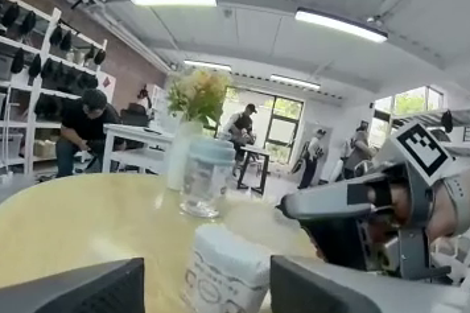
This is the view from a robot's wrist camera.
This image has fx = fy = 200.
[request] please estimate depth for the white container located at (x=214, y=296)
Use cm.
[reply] Its depth is about 13.3 cm.
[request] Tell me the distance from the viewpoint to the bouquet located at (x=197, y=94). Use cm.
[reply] 41.2 cm, roughly.
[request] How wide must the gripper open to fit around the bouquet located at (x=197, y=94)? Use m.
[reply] I'd say 0.118 m.
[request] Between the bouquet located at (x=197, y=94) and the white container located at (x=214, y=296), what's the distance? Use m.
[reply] Straight line: 0.375 m.
